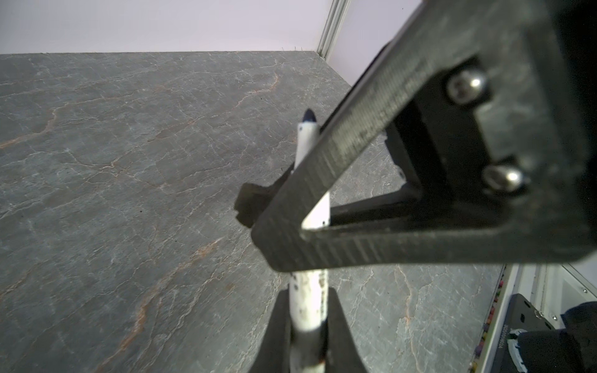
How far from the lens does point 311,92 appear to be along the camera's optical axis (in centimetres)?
52.7

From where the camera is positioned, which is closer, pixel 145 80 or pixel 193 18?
pixel 145 80

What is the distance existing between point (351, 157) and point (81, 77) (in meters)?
0.482

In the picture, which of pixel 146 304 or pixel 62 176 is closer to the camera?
pixel 146 304

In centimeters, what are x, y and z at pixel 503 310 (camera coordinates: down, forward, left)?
(19.1, 33.6, -32.2)

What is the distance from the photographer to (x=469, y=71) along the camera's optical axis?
0.138 feet

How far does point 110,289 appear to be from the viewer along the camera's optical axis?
0.202 meters

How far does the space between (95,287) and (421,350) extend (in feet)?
1.198

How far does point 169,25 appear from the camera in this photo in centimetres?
41.7

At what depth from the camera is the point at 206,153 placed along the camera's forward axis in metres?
0.325

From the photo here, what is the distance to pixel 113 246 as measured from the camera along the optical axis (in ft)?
0.730

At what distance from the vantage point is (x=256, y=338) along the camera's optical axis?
0.216 metres

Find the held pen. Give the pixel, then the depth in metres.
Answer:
[309, 300], 0.069 metres

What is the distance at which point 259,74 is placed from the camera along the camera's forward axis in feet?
1.624

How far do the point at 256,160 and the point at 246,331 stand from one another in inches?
8.72

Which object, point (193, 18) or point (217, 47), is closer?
point (193, 18)

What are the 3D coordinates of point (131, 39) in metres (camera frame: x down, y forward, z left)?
(-0.254, 0.393, 0.321)

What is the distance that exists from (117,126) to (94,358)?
266 millimetres
